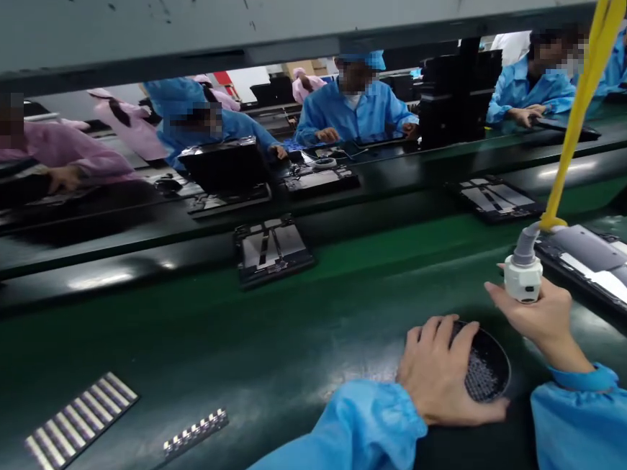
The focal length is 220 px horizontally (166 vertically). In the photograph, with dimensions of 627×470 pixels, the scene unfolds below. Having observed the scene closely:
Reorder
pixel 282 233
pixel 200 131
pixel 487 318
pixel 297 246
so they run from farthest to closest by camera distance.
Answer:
pixel 200 131
pixel 282 233
pixel 297 246
pixel 487 318

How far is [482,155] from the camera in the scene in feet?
2.897

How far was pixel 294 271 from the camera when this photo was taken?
471mm

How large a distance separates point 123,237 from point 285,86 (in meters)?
3.327

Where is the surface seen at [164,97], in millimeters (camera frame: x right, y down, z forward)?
(-459, -590, 858)

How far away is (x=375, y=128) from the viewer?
1142 mm

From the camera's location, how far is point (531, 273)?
16.3 cm

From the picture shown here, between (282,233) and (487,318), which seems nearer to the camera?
(487,318)

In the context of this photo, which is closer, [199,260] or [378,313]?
[378,313]

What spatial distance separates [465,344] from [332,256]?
0.302 meters

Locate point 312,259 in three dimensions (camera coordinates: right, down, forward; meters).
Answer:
(0.002, 0.068, 0.482)

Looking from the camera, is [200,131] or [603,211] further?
[200,131]

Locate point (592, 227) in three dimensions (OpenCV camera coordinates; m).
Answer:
(0.548, -0.020, 0.317)

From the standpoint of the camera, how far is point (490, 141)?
0.858m

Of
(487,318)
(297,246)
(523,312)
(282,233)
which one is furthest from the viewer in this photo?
(282,233)

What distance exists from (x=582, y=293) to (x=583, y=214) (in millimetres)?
240

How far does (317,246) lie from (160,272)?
1.245 ft

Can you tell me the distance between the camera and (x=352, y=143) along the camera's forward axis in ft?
3.366

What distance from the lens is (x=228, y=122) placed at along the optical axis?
1.126 meters

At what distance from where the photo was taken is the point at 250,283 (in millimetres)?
480

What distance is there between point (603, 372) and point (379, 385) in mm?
230

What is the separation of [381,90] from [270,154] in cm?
68.3

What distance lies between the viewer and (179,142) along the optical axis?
112.0 cm
